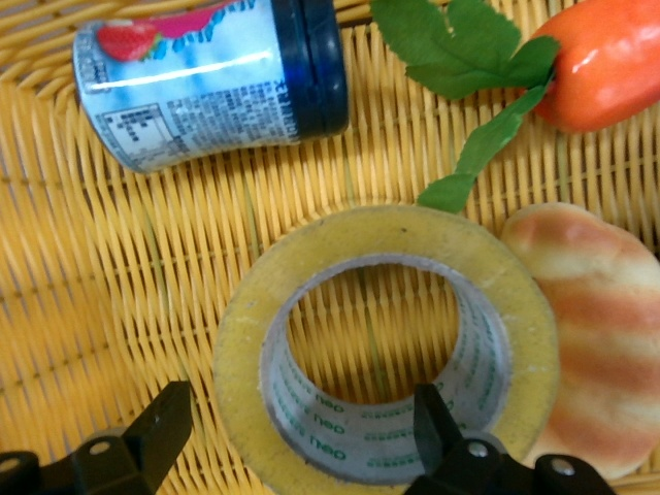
[request] Does aligning the hand with the yellow woven tray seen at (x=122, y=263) involve moving right?
[reply] no
[request] In the wrist view, how should the gripper be shifted to sit in line with the tape? Use metres. Reply in plain English.
[reply] The planar move that aligns the end effector with the tape is 0.002 m to the right and 0.007 m down.
[request] how much further forward from fingertips to the yellow woven tray
Use metres. Reply in plain English.
[reply] The forward offset of the yellow woven tray from the gripper's fingertips along the approach axis is 0.018 m.
